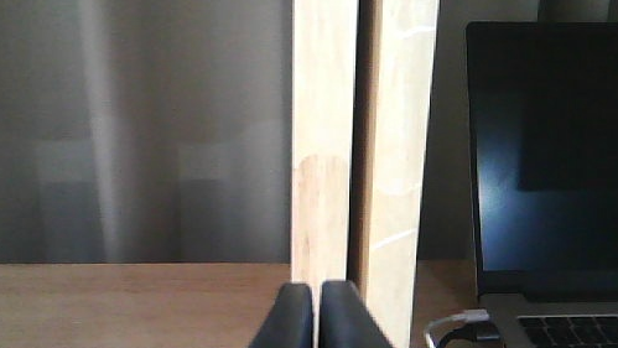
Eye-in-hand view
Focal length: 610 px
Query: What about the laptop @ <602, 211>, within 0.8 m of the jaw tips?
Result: yes
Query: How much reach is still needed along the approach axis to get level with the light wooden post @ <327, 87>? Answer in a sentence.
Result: The remaining forward travel before the fingers are even with the light wooden post @ <327, 87> is 100 mm.
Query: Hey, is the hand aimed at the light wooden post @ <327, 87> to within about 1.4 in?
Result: yes
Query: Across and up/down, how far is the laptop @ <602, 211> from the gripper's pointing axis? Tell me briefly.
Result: You'd move 223 mm to the right and 128 mm down.
